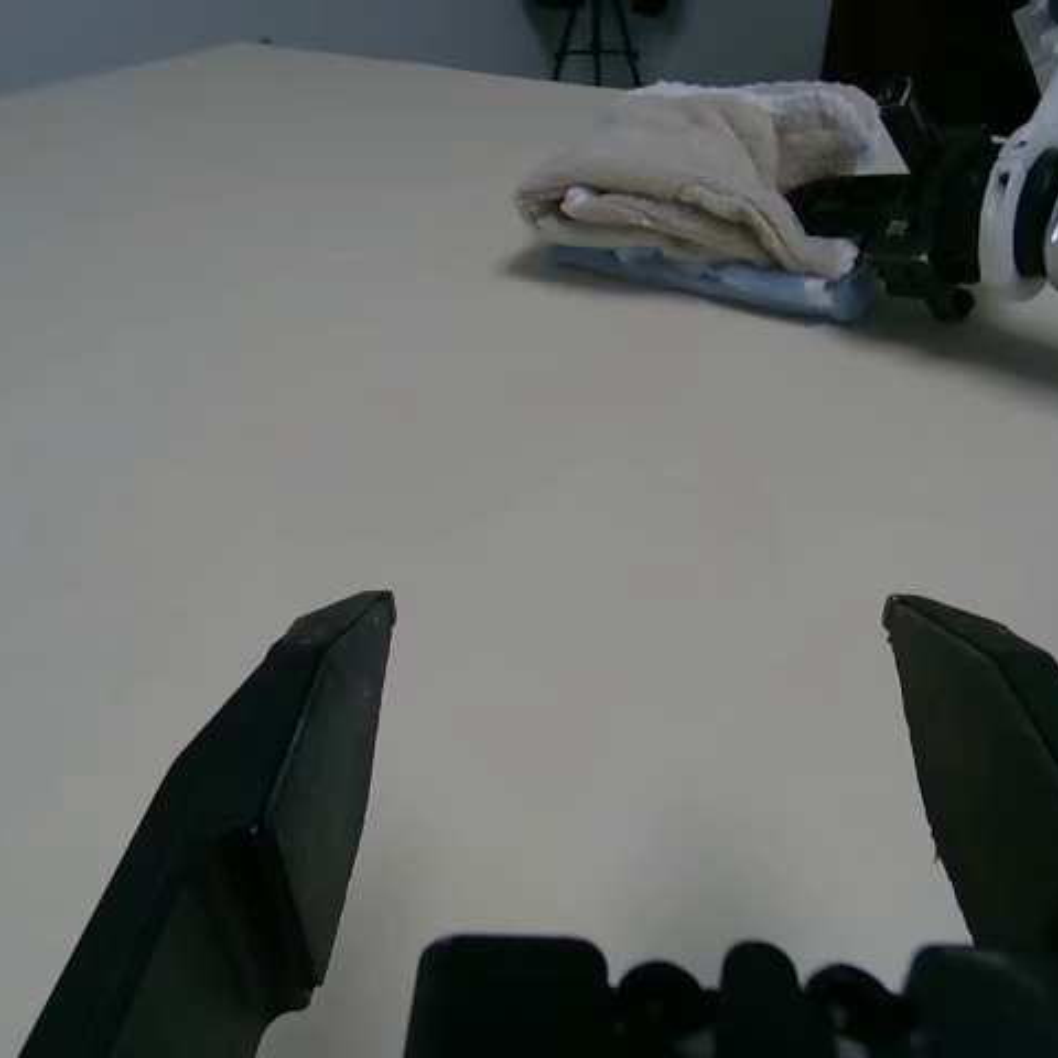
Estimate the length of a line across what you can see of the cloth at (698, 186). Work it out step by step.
Actual size: about 9.0 cm
Edges: (690, 259), (710, 88)
Size in pixels = sqrt((710 - 690)^2 + (259 - 88)^2) = 172 px
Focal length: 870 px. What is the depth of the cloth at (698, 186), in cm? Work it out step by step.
Distance = focal length * actual size / size in pixels = 870 * 9.0 / 172 = 45.5 cm
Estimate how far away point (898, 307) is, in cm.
49.3
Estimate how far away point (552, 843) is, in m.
0.232
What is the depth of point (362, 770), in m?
0.108
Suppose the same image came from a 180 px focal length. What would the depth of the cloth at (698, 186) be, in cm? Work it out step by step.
Distance = focal length * actual size / size in pixels = 180 * 9.0 / 172 = 9.4 cm
